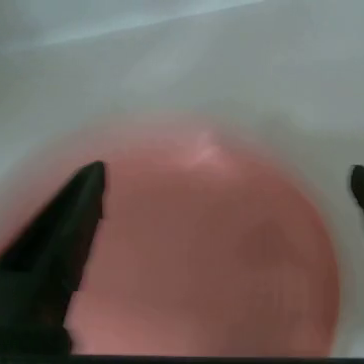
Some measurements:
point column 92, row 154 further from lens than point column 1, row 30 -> no
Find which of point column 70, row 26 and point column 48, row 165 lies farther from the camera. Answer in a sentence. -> Between point column 70, row 26 and point column 48, row 165, the one lying at greater depth is point column 70, row 26.
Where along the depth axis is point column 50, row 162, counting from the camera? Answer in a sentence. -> Relative to the camera, point column 50, row 162 sits at a depth of 32.6 cm.
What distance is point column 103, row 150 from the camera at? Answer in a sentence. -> Along the camera's viewing axis, point column 103, row 150 is 31.3 cm out.
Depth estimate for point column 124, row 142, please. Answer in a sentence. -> The scene depth at point column 124, row 142 is 31.3 cm.
